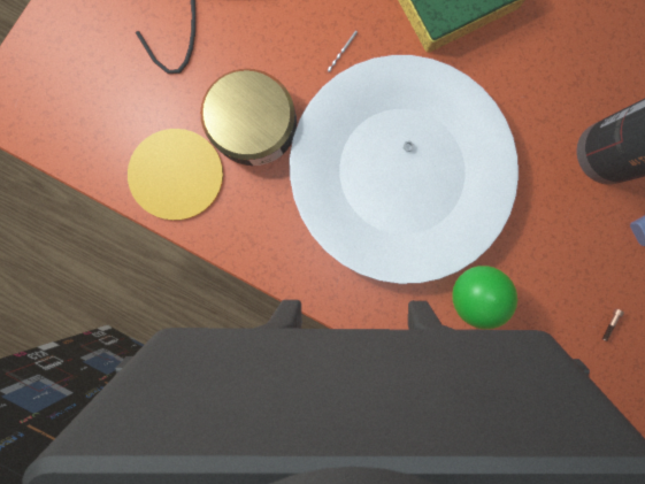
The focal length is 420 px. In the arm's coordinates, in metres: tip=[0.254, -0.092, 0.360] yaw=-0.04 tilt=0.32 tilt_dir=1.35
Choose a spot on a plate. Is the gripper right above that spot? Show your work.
Plate: pixel (398, 189)
Where the gripper would land: (339, 276)
Offset right in the picture ≈ 0.058 m
Offset up in the picture ≈ 0.088 m
Picture right, in the arm's axes = (cos(yaw), sin(yaw)) = (cos(-0.04), sin(-0.04)) = (0.999, -0.040)
Picture up, in the arm's axes = (-sin(yaw), cos(yaw)) = (0.040, 0.999)
Move = offset right × picture right + offset up × picture up = 0.058 × (0.999, -0.040) + 0.088 × (0.040, 0.999) = (0.061, 0.086) m
Goal = tip + move = (0.254, -0.092) + (0.061, 0.086) = (0.315, -0.006) m
Length of the move = √(0.061² + 0.086²) = 0.105 m
Lined up (within 0.02 m)? 0.105 ≥ 0.02, so no
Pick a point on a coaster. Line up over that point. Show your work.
Coaster: pixel (175, 174)
Where the gripper would land: (339, 276)
Offset right in the picture ≈ -0.158 m
Offset up in the picture ≈ 0.098 m
Picture right, in the arm's axes = (cos(yaw), sin(yaw)) = (cos(-0.04), sin(-0.04)) = (0.999, -0.040)
Picture up, in the arm's axes = (-sin(yaw), cos(yaw)) = (0.040, 0.999)
Move = offset right × picture right + offset up × picture up = -0.158 × (0.999, -0.040) + 0.098 × (0.040, 0.999) = (-0.154, 0.104) m
Goal = tip + move = (0.254, -0.092) + (-0.154, 0.104) = (0.100, 0.012) m
Length of the move = √((-0.154)² + 0.104²) = 0.186 m
Already lined up (within 0.02 m)? 0.186 ≥ 0.02, so no
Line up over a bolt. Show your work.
Bolt: pixel (613, 323)
Where the gripper would land: (339, 276)
Offset right in the picture ≈ 0.276 m
Offset up in the picture ≈ -0.044 m
Picture right, in the arm's axes = (cos(yaw), sin(yaw)) = (cos(-0.04), sin(-0.04)) = (0.999, -0.040)
Picture up, in the arm's axes = (-sin(yaw), cos(yaw)) = (0.040, 0.999)
Move = offset right × picture right + offset up × picture up = 0.276 × (0.999, -0.040) + (-0.044) × (0.040, 0.999) = (0.274, -0.055) m
Goal = tip + move = (0.254, -0.092) + (0.274, -0.055) = (0.528, -0.147) m
Length of the move = √(0.274² + (-0.055)²) = 0.279 m
Already lined up (within 0.02 m)? 0.279 ≥ 0.02, so no
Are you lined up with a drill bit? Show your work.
Drill bit: pixel (343, 50)
Where the gripper would land: (339, 276)
Offset right in the picture ≈ 0.001 m
Offset up in the picture ≈ 0.228 m
Picture right, in the arm's axes = (cos(yaw), sin(yaw)) = (cos(-0.04), sin(-0.04)) = (0.999, -0.040)
Picture up, in the arm's axes = (-sin(yaw), cos(yaw)) = (0.040, 0.999)
Move = offset right × picture right + offset up × picture up = 0.001 × (0.999, -0.040) + 0.228 × (0.040, 0.999) = (0.010, 0.228) m
Goal = tip + move = (0.254, -0.092) + (0.010, 0.228) = (0.264, 0.136) m
Length of the move = √(0.010² + 0.228²) = 0.228 m
Lined up (within 0.02 m)? 0.228 ≥ 0.02, so no
